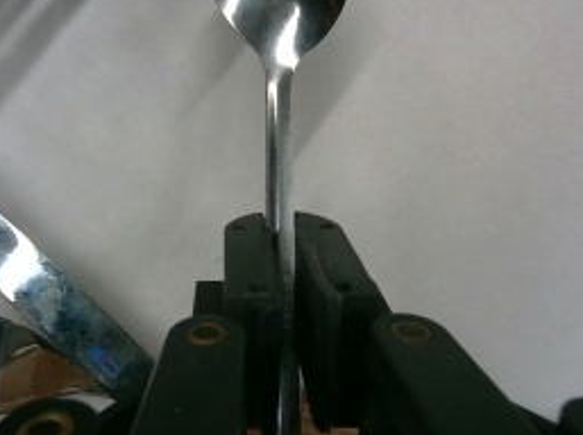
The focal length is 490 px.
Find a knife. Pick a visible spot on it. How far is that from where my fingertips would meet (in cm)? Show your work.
Where the fingertips would meet: pixel (279, 252), depth ≈ 11.4 cm
Knife: pixel (46, 295), depth ≈ 11.9 cm
Forward = object depth - fingertip depth = 11.9 - 11.4 = 0.5 cm
Right of the fingertips ≈ -5.6 cm
Down from the fingertips ≈ 1.1 cm
Straight-line distance = √(forward² + right² + down²) = √(0.5² + (-5.6)² + 1.1²) = 5.7 cm
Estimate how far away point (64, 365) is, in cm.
12.0
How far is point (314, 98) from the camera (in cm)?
14.1
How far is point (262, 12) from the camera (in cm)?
9.1
